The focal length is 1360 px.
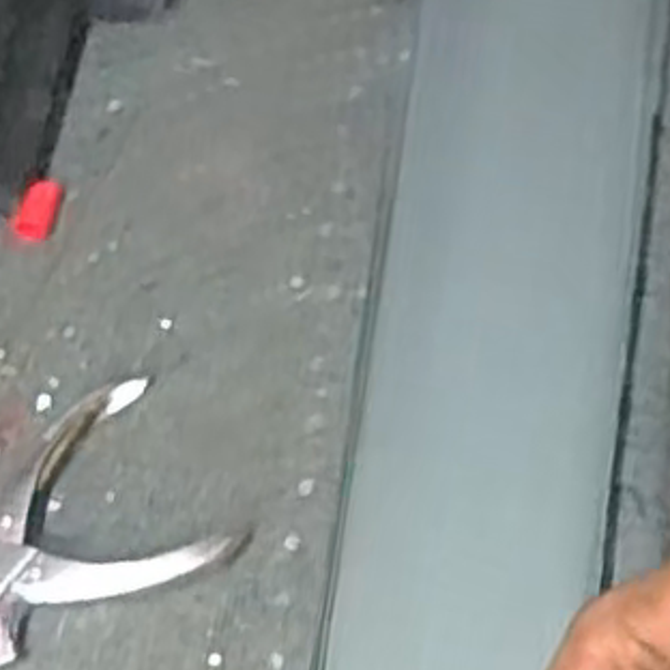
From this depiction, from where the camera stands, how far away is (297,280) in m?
0.656

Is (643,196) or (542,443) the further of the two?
(643,196)

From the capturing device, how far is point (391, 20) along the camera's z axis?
709 millimetres

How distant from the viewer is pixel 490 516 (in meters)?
0.584

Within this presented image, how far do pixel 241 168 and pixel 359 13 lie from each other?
0.370 feet

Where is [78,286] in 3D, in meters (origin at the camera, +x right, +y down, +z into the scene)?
(-0.123, -0.023, 0.650)

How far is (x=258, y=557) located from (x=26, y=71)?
28.6 cm

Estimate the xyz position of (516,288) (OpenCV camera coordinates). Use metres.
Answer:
(0.085, -0.022, 0.644)

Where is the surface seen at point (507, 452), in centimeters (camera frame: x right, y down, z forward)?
(7.6, 5.2, 60.2)

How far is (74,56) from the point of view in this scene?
712 mm

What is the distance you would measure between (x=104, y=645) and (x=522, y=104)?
0.331 m

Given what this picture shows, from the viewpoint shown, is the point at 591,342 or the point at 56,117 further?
the point at 56,117

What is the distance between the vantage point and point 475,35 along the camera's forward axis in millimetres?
693

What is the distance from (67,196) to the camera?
0.674 meters

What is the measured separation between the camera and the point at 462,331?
634mm

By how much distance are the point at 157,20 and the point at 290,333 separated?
19.9 centimetres

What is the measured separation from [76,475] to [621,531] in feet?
0.789

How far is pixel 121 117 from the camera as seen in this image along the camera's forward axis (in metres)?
0.697

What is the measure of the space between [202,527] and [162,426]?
0.053m

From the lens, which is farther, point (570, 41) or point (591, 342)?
point (570, 41)

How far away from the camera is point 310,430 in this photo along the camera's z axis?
0.612 m
